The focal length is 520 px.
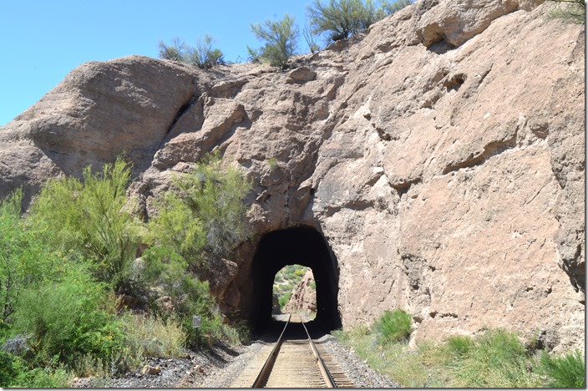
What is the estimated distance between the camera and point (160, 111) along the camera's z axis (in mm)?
22953

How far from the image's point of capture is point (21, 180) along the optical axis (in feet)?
65.5

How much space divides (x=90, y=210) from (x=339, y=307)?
9800mm

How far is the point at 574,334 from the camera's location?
8.14 meters

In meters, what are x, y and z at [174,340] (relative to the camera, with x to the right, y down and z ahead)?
(-2.93, 3.54, 12.62)

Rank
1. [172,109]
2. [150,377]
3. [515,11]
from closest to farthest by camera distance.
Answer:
[150,377] → [515,11] → [172,109]

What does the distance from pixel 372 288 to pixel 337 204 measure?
13.2 ft

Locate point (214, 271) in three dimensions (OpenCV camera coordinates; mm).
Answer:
(-2984, 2828, 19297)

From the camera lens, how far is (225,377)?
11.5 metres

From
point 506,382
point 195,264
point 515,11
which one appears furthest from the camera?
point 195,264

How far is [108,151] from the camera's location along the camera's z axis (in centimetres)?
2172

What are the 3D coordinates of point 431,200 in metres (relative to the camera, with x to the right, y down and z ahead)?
(3.58, 0.12, 13.45)

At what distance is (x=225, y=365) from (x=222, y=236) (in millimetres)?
6892

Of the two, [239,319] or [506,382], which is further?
[239,319]

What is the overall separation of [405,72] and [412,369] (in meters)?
11.6

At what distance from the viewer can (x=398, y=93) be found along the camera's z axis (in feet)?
59.5

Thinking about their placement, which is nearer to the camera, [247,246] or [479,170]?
[479,170]

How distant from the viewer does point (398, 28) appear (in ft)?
69.8

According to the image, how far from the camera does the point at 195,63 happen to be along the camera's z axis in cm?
2623

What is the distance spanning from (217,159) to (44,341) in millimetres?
12508

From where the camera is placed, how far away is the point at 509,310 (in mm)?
9641

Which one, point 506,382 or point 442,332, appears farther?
point 442,332

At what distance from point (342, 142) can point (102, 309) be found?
11.9 m
